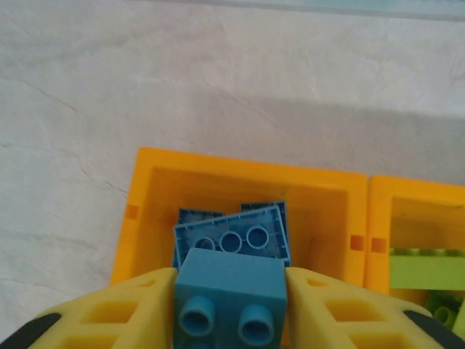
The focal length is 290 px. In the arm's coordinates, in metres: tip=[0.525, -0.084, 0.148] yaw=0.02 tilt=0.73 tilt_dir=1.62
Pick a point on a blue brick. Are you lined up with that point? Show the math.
Blue brick: pixel (231, 280)
Where the gripper would land if lowered straight down: (230, 283)
Offset right in the image ≈ 0.001 m
Offset up in the image ≈ 0.002 m
Image right, in the arm's axes = (cos(yaw), sin(yaw)) = (cos(0.02), sin(0.02)) = (1.000, 0.020)
Image up, in the arm's axes = (-sin(yaw), cos(yaw)) = (-0.020, 1.000)
Move = offset right × image right + offset up × image up = 0.001 × (1.000, 0.020) + 0.002 × (-0.020, 1.000) = (0.001, 0.002) m
New position = tip + move = (0.525, -0.084) + (0.001, 0.002) = (0.526, -0.082) m
Length of the move = √(0.001² + 0.002²) = 0.002 m
Lined up (within 0.02 m)? 0.002 < 0.02, so yes
